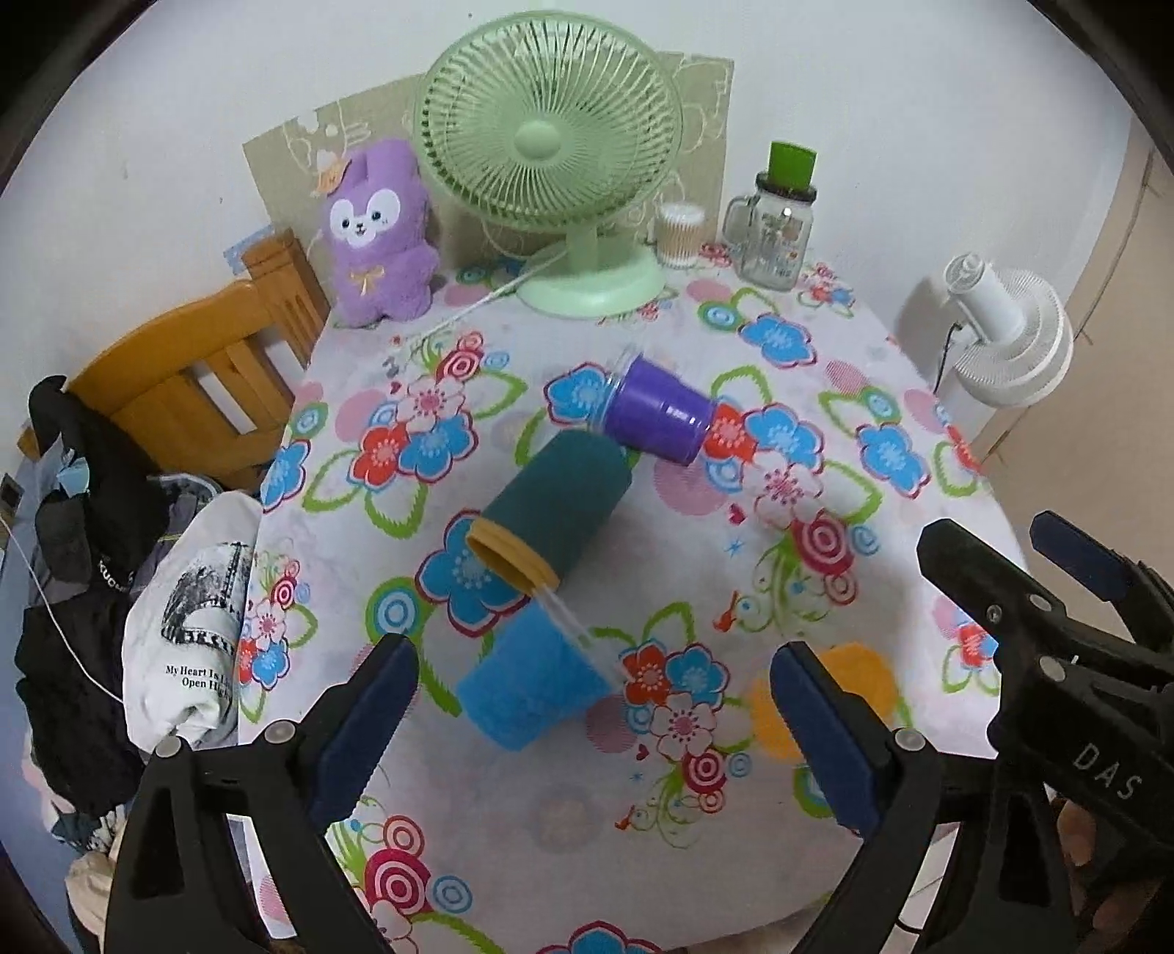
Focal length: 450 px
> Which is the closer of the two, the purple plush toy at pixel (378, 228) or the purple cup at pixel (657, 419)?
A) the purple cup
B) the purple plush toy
A)
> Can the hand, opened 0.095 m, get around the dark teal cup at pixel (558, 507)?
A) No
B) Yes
B)
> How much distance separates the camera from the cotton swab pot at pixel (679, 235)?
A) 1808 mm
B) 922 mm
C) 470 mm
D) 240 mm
C)
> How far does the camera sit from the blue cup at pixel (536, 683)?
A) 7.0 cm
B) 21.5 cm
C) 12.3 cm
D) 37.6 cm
B)
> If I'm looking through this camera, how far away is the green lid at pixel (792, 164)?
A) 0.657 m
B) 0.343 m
B)
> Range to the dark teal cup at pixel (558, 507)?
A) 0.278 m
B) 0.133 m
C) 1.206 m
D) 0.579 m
A)
